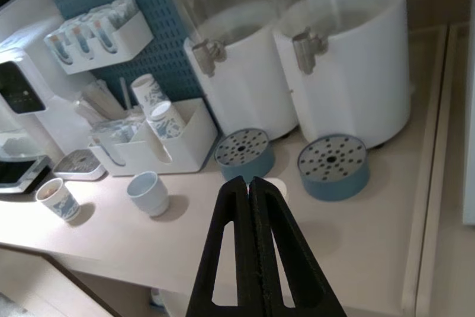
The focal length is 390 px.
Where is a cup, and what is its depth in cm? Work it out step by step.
Position in the image: (145, 190)
Edge pixels: (136, 175), (162, 213)
Span in pixels = √((162 - 136)² + (213 - 175)²) = 46 px
Physical span ≈ 9.9 cm
Depth = focal length · physical span / span in pixels = 390 · 9.9 / 46 = 83.9 cm
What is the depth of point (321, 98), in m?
0.674
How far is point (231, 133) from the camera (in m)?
0.869
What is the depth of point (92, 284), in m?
1.097
